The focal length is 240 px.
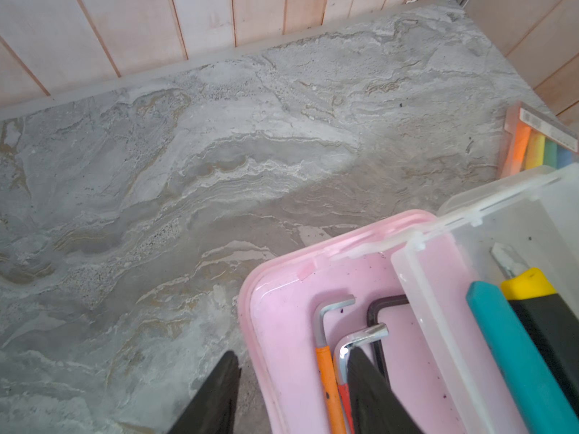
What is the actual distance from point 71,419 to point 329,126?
1.041 feet

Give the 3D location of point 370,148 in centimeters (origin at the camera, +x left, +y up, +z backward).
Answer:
(-9.2, 7.2, -27.8)

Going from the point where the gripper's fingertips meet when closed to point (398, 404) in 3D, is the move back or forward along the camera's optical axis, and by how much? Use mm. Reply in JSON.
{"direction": "back", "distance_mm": 28}

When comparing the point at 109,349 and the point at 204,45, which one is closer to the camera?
the point at 109,349

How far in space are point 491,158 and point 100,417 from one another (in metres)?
0.454

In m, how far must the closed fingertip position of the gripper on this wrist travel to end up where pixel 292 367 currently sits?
0.113

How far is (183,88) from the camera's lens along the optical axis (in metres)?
0.263

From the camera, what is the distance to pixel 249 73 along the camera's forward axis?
285 mm

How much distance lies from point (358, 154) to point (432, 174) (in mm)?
91

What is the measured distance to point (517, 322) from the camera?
0.471ft

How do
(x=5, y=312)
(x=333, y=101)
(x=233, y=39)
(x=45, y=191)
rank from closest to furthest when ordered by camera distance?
(x=5, y=312) < (x=45, y=191) < (x=333, y=101) < (x=233, y=39)

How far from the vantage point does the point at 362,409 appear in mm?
73

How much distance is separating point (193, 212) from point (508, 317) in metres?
0.240

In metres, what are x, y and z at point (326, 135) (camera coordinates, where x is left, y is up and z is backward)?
(-0.042, 0.084, -0.274)

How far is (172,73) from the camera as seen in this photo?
27.4cm

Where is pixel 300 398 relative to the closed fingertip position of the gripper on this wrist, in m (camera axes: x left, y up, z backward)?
(-0.008, -0.077, -0.091)

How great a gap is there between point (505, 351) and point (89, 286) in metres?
0.287

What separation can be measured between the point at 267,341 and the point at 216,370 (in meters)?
0.122

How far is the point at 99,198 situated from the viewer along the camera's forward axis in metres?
0.213

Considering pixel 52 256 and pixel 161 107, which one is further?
pixel 161 107

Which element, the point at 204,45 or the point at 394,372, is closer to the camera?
the point at 394,372

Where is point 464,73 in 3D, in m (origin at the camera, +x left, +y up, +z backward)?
(-0.251, 0.191, -0.351)

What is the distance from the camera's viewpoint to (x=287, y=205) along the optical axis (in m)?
0.239

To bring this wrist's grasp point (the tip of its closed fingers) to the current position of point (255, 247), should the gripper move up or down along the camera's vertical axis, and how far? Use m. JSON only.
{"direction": "up", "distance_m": 0.027}

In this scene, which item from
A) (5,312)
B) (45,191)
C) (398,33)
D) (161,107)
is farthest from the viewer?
(398,33)

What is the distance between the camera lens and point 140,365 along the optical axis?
17.8 centimetres

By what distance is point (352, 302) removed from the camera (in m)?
0.211
